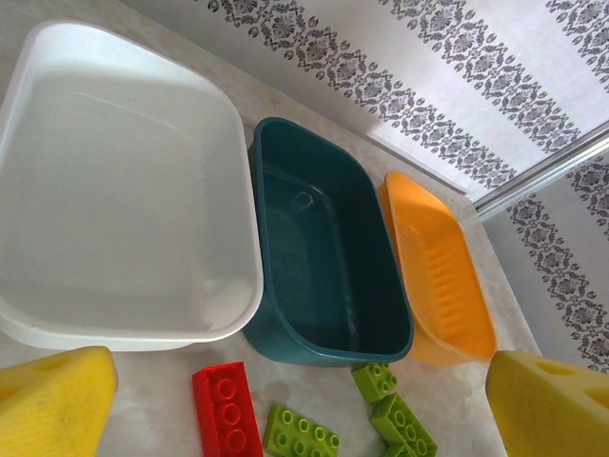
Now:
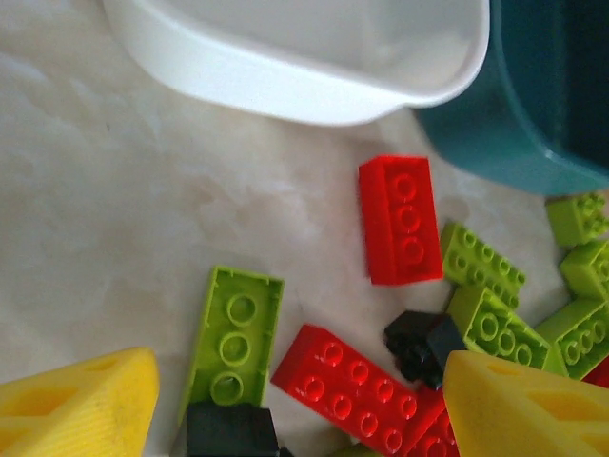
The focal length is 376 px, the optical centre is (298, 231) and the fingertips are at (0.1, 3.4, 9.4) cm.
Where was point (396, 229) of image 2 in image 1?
[221, 425]
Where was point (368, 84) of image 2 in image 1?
[175, 338]
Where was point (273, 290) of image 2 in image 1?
out of view
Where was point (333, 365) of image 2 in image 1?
out of view
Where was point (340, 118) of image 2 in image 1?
[170, 346]
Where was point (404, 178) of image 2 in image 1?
[225, 381]
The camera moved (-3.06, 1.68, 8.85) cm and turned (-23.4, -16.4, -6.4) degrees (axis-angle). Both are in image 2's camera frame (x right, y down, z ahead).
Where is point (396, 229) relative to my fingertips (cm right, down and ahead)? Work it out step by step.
In image 1: (221, 425)
Lens distortion: small
Without the rotation = (221, 425) rotated by (23.4, 16.4, 6.4) degrees = (323, 251)
Parallax in x = 323 − 396 = -73 px
Pixels from centre = 323 − 298 = 25 px
Depth = (focal length × move right − pixels from centre × move ahead) ÷ parallax = (376 × (-3.06) − 25 × 8.85) ÷ (-73) = (-1150.56 − 221.25) ÷ (-73) = -1371.81 ÷ (-73) = 18.8 cm
Right of the camera = (x − centre x) × depth ÷ focal length = (396 − 298) × 18.8 ÷ 376 = 4.9 cm
Down from the camera = (y − centre y) × depth ÷ focal length = (229 − 231) × 18.8 ÷ 376 = -0.1 cm
Offset = (right, down, depth) − fingertips = (4.9, -0.1, 18.8) − (0.1, 3.4, 9.4) = (4.8, -3.5, 9.4) cm
Between the fingers? no
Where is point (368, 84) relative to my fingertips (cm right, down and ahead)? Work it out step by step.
In image 1: (175, 338)
Lens distortion: small
Without the rotation = (175, 338) rotated by (23.4, 16.4, 6.4) degrees = (288, 172)
Parallax in y = 172 − 84 = 88 px
Pixels from centre = 172 − 231 = -59 px
Depth = (focal length × move down − pixels from centre × move ahead) ÷ parallax = (376 × 1.68 − (-59) × 8.85) ÷ 88 = (631.68 − (-522.15)) ÷ 88 = 1153.83 ÷ 88 = 13.1 cm
Right of the camera = (x − centre x) × depth ÷ focal length = (368 − 298) × 13.1 ÷ 376 = 2.4 cm
Down from the camera = (y − centre y) × depth ÷ focal length = (84 − 231) × 13.1 ÷ 376 = -5.1 cm
Offset = (right, down, depth) − fingertips = (2.4, -5.1, 13.1) − (0.1, 3.4, 9.4) = (2.3, -8.5, 3.7) cm
Between the fingers? no
